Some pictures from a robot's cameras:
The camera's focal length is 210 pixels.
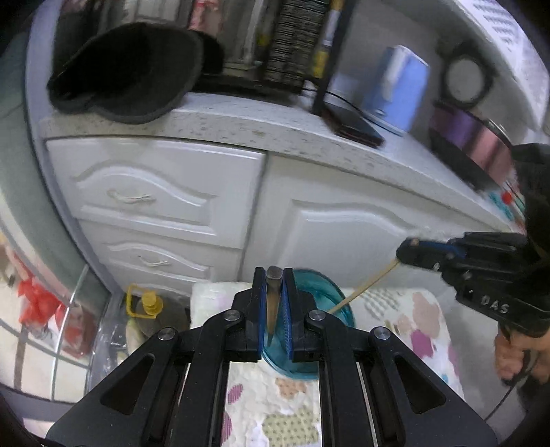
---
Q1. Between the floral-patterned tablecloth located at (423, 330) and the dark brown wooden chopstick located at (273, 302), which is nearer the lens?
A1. the dark brown wooden chopstick

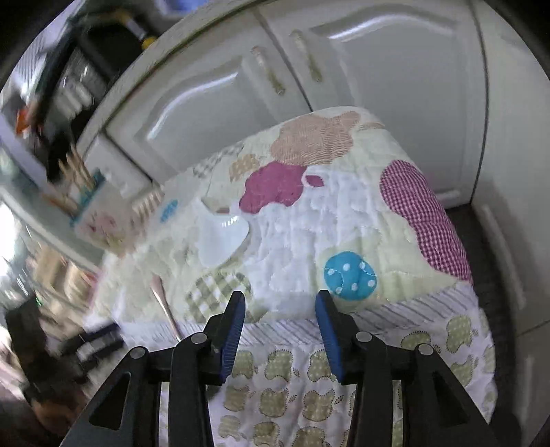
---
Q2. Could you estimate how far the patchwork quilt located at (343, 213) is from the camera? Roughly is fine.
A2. 146 mm

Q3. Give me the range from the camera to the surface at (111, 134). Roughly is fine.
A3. 353 mm

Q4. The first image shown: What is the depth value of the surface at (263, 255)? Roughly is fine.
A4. 465 mm

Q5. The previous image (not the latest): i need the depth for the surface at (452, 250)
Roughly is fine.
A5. 115 mm

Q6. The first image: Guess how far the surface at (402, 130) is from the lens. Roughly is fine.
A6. 462 mm

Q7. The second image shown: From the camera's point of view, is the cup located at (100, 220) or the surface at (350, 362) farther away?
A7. the cup located at (100, 220)

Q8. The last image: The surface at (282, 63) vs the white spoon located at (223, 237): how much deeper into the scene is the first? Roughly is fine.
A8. 76 mm

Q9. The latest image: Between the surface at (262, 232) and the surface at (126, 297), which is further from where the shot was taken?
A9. the surface at (126, 297)

